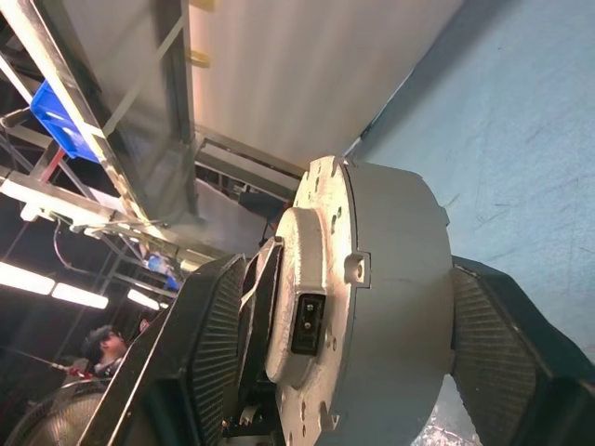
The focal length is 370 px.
Query: How long would a straight line from the spot at pixel (x=187, y=77) to the spot at pixel (x=581, y=53) be (cm)?
Result: The distance is about 70.9 centimeters.
Query: How long would a straight line from the spot at pixel (x=83, y=125) to the spot at pixel (x=280, y=295) be (cm)?
Result: The distance is about 52.2 centimeters.
Query: How long would a straight line from the spot at pixel (x=117, y=178) to the spot at pixel (x=575, y=82) be (cm)?
Result: The distance is about 71.2 centimeters.
Query: From the camera's viewpoint, is the spot at pixel (x=83, y=125) closer in than the spot at pixel (x=187, y=77)? (Y/N)
Result: Y
Query: Which has the larger depth value, the spot at pixel (x=581, y=53) or the spot at pixel (x=117, y=178)?
Result: I think the spot at pixel (x=117, y=178).
Query: From where this photo was taken, how far away is the spot at pixel (x=282, y=46) (cm)?
Result: 75.4 centimeters from the camera.
Query: How far away does the spot at pixel (x=575, y=82) sit from the point where this was shot (cm)?
Result: The camera is 24.7 centimeters from the spot at pixel (x=575, y=82).
